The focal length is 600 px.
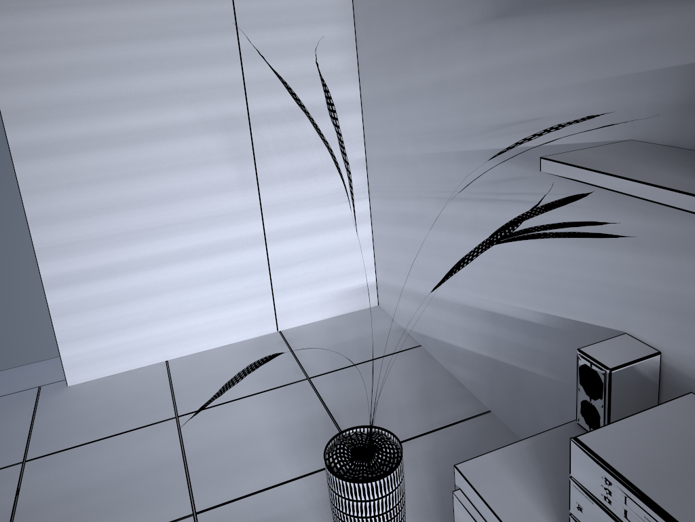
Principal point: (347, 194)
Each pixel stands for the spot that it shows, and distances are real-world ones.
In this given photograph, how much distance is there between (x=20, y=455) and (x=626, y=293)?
7.85 feet

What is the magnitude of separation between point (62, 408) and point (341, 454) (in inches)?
68.2

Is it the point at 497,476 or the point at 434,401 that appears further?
the point at 434,401

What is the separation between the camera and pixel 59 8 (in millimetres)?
2569

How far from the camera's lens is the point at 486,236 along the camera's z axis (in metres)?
2.24

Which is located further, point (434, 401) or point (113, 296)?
point (113, 296)

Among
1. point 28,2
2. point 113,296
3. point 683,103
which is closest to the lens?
point 683,103

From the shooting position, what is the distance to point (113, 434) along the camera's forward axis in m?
2.53

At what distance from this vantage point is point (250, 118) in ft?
9.74

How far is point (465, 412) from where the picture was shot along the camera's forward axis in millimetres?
2458

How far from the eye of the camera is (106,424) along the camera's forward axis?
2.60m

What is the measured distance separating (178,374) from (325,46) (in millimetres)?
1786

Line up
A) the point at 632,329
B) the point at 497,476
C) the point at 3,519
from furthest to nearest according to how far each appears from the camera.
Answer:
the point at 3,519 → the point at 632,329 → the point at 497,476

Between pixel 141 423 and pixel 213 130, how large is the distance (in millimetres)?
1362

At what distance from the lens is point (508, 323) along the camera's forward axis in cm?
220

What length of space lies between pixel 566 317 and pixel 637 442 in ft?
2.40

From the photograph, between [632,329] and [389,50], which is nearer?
[632,329]

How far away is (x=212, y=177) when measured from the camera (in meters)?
2.96

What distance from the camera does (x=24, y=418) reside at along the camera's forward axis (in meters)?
2.70

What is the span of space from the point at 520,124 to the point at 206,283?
1848 mm

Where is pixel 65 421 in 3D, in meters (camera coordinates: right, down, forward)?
(-1.25, 1.01, 2.65)

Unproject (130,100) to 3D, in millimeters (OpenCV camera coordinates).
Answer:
(-998, -429, 2752)

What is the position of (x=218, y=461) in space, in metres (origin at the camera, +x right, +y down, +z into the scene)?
(-0.50, 1.03, 2.31)
